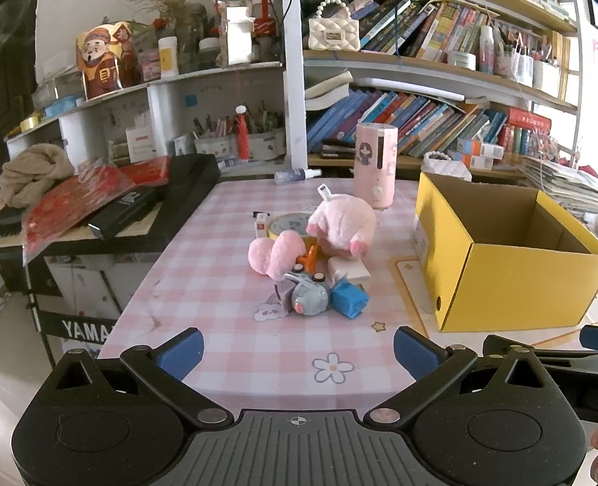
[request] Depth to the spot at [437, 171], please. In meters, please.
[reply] roughly 0.658 m
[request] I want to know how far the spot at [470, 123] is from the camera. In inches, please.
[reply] roughly 28.4 in
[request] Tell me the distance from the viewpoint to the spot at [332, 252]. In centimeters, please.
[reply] roughly 38.1 cm
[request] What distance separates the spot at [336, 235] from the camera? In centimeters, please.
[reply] roughly 35.2 cm
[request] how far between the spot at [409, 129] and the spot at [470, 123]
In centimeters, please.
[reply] roughly 20.4 cm
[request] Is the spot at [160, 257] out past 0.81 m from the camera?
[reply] no
